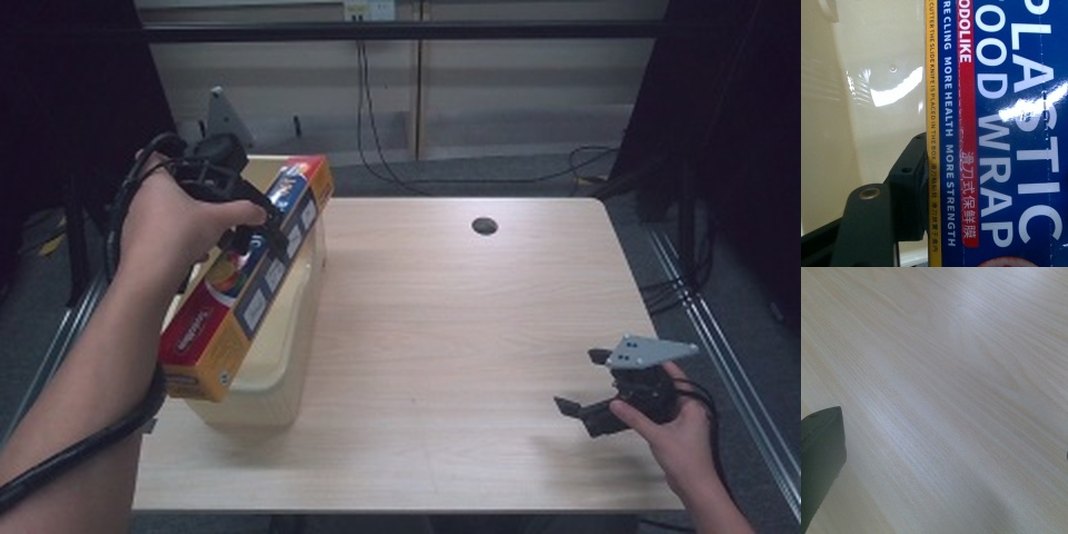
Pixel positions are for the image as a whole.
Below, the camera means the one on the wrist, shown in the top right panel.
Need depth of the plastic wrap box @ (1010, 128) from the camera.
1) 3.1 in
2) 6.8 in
1

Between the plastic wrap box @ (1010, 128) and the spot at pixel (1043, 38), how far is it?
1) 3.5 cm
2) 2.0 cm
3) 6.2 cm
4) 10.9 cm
1

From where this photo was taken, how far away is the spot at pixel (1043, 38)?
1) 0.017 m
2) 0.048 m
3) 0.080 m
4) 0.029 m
3

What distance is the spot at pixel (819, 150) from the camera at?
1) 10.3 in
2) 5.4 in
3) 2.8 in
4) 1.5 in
1

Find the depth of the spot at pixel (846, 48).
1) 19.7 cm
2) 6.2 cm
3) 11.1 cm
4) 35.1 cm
4

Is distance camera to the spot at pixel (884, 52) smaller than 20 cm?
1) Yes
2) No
2

